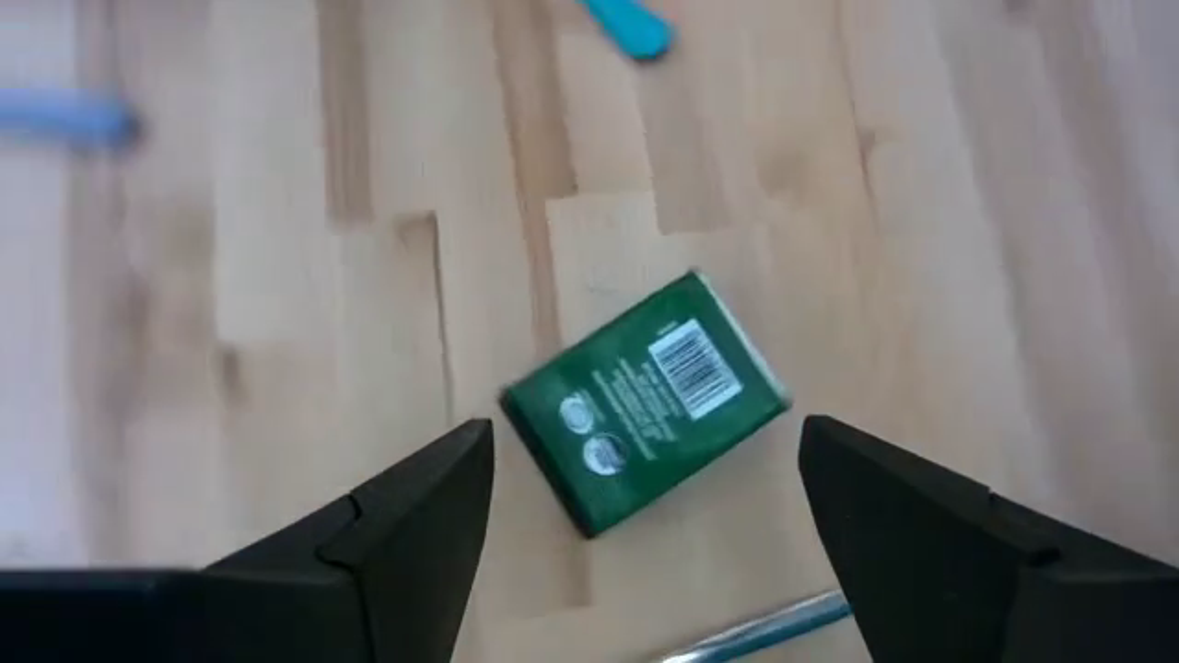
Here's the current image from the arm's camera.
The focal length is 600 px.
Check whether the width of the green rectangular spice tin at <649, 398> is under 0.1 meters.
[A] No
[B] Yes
B
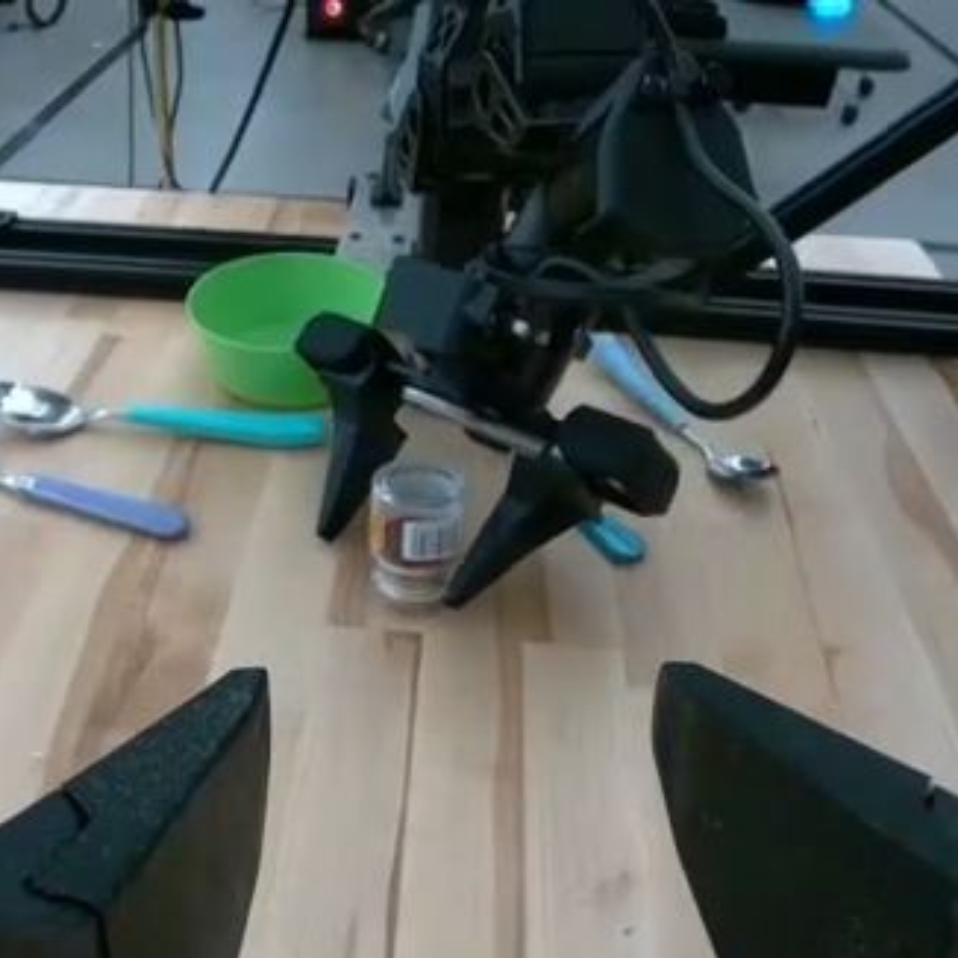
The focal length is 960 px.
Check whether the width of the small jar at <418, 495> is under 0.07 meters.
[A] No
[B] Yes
B
